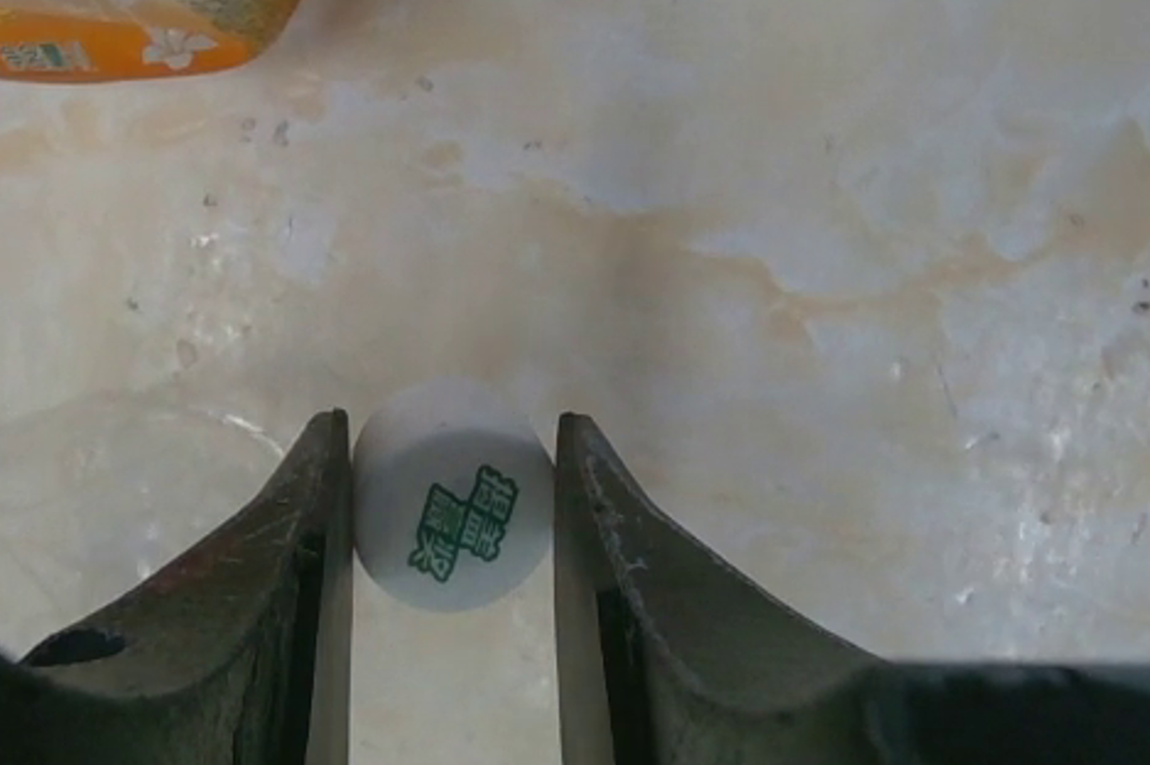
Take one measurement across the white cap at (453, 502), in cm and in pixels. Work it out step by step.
Physical size ≈ 3.0 cm
Endpoints: (453, 378), (453, 609)
Size in pixels = 609 − 378 = 231 px
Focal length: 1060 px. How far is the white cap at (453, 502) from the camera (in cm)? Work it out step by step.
Depth = focal length × physical size / size in pixels = 1060 × 3.0 / 231 = 13.8 cm
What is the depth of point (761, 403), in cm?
17.6
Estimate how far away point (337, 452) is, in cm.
12.4
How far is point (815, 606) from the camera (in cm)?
17.6
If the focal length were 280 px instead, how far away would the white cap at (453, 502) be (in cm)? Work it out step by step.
Depth = focal length × physical size / size in pixels = 280 × 3.0 / 231 = 3.6 cm
